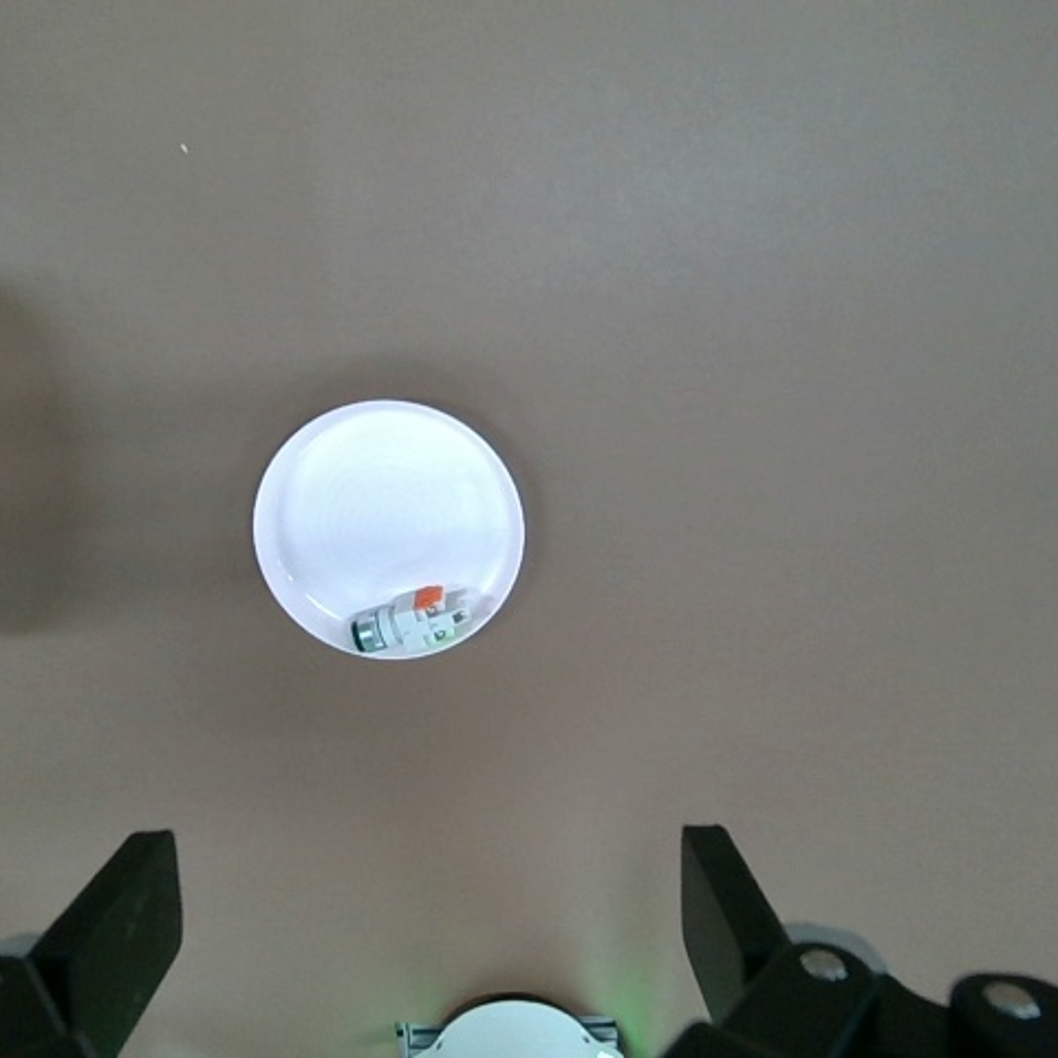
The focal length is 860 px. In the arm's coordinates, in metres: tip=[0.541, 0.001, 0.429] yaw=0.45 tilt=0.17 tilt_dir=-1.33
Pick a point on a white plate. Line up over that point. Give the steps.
White plate: at (386, 501)
Spot straight below the gripper: (485, 446)
Offset right in the picture ≈ -0.069 m
Offset up in the picture ≈ -0.040 m
Picture right, in the arm's axes = (cos(yaw), sin(yaw)) = (cos(0.45), sin(0.45)) = (0.900, 0.435)
Picture up, in the arm's axes = (-sin(yaw), cos(yaw)) = (-0.435, 0.900)
Move = offset right * picture right + offset up * picture up = -0.069 * (0.900, 0.435) + (-0.040) * (-0.435, 0.900) = (-0.045, -0.066) m
New position = tip + move = (0.541, 0.001) + (-0.045, -0.066) = (0.496, -0.065) m
Distance to move = sqrt((-0.045)^2 + (-0.066)^2) = 0.080 m
Lined up to begin with (within 0.02 m)? 0.080 >= 0.02, so no
